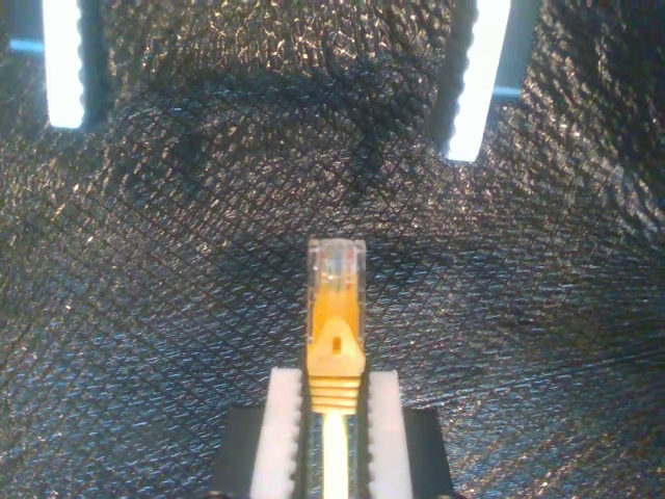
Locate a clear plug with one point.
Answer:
(335, 268)

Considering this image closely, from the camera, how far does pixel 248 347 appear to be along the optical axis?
39.0cm

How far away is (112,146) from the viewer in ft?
1.330

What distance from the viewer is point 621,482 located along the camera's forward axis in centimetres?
37.7

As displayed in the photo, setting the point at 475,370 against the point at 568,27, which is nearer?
the point at 475,370

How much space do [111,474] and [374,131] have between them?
0.867ft

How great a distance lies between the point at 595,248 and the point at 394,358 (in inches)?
5.73

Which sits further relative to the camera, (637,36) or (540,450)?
(637,36)

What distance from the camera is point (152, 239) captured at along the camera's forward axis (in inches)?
15.72

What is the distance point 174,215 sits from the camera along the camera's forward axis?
0.401 m

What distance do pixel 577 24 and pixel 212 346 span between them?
0.315 metres

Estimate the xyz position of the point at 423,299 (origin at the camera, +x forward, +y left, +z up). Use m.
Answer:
(0.397, -0.052, -0.033)

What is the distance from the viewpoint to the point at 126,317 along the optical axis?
1.288ft

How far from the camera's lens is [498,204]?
1.331 ft

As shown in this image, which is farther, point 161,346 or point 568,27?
point 568,27

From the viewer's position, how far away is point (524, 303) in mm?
397

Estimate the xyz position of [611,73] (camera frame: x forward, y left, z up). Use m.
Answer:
(0.418, -0.178, 0.114)

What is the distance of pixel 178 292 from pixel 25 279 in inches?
3.73
